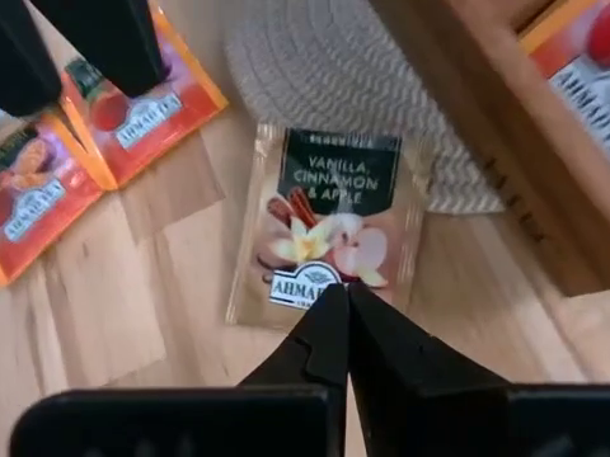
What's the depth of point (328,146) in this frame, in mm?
~153 mm

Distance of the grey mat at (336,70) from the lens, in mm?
~168 mm

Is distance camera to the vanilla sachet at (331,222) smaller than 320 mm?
yep

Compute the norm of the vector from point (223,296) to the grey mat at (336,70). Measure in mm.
~102 mm

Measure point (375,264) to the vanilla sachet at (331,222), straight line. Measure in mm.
~22 mm

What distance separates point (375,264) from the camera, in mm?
~144 mm

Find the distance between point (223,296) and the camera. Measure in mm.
~160 mm

